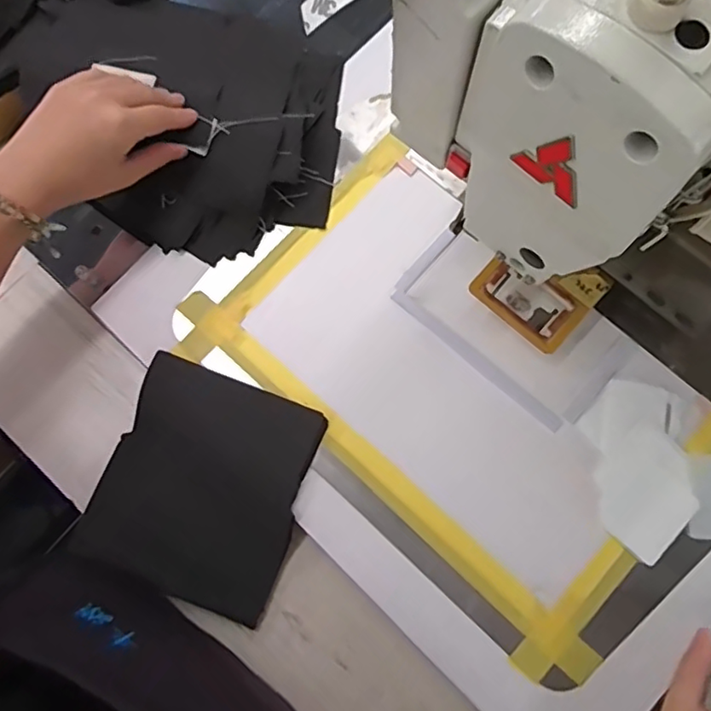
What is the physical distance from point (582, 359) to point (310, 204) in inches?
9.87

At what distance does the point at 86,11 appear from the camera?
1.681ft

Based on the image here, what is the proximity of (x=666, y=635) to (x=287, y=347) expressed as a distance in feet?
1.121

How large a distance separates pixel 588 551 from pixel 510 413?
4.39 inches

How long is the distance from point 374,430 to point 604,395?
0.177 meters

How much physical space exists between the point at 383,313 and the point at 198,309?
147 mm

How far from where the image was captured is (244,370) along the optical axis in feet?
1.489

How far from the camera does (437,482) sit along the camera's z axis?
444mm

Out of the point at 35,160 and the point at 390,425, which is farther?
the point at 390,425

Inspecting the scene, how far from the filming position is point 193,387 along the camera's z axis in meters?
0.452

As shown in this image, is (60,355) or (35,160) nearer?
(35,160)

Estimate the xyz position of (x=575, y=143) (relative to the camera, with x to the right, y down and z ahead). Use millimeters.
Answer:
(92, -89, 243)

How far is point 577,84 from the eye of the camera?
0.226 m

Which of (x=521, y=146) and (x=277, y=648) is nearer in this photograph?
(x=521, y=146)

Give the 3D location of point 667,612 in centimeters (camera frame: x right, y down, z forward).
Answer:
(21.9, 18.0, 40.6)

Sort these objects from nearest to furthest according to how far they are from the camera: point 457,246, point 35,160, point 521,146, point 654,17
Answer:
point 654,17, point 521,146, point 35,160, point 457,246

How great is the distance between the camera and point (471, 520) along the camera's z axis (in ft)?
1.428

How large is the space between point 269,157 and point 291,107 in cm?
6.0

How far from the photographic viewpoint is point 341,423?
0.438 m

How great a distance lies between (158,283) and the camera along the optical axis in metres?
0.469

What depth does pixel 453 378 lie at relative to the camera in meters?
0.452

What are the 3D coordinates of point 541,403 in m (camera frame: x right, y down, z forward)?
(0.142, 0.037, 0.441)

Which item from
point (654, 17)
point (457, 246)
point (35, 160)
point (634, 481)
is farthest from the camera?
point (457, 246)
